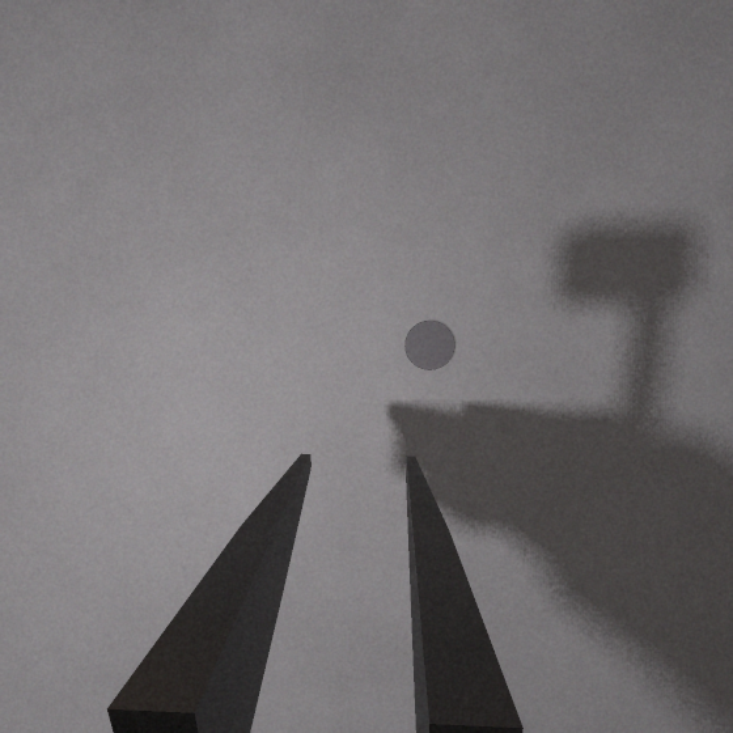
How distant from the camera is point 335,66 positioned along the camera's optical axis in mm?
230

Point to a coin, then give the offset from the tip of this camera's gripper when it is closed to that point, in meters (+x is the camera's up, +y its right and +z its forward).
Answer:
[429,344], offset (0.042, 0.034, 0.075)

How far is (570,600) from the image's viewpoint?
0.24 meters

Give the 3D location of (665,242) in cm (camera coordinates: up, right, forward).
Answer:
(6.1, 14.8, 23.3)

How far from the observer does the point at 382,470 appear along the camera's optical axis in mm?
235

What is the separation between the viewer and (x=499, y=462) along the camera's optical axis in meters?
0.23

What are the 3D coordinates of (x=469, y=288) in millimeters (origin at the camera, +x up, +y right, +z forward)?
(39, 51, 233)

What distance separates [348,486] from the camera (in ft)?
0.77

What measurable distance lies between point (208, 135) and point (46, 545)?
0.22m

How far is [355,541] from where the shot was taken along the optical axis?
235 mm

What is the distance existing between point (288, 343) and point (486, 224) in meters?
0.11

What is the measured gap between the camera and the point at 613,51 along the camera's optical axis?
0.759 ft

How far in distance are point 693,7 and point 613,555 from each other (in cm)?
27.3

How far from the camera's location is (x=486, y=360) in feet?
0.77
